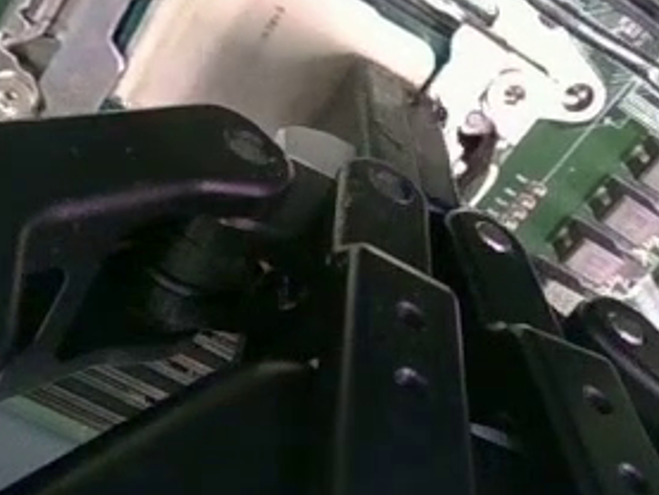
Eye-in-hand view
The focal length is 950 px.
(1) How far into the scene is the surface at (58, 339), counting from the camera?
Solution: Roughly 0.103 m
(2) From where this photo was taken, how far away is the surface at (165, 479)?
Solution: Roughly 0.074 m
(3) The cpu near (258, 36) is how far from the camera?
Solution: Roughly 0.151 m
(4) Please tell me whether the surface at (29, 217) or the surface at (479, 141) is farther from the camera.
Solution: The surface at (479, 141)
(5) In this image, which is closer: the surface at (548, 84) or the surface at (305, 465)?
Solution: The surface at (305, 465)
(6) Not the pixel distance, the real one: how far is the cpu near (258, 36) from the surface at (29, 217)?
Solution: Roughly 0.074 m
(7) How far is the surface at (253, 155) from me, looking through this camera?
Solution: Roughly 0.119 m
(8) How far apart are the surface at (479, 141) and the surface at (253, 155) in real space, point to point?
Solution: Roughly 0.061 m
